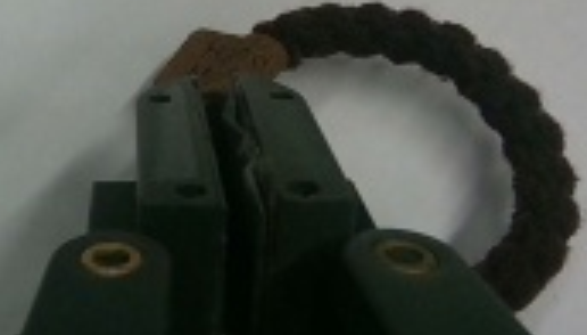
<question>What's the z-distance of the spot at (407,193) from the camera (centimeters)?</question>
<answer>That's 12.9 centimeters.</answer>
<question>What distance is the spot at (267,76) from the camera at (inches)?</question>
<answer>Approximately 4.3 inches.</answer>
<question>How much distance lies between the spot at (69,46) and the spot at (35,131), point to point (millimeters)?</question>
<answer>Roughly 18 millimeters.</answer>
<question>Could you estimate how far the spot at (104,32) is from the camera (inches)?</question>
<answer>The spot at (104,32) sits about 5.1 inches away.</answer>
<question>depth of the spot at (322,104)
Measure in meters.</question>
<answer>Maybe 0.123 meters.</answer>
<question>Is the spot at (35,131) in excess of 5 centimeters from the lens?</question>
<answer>Yes</answer>
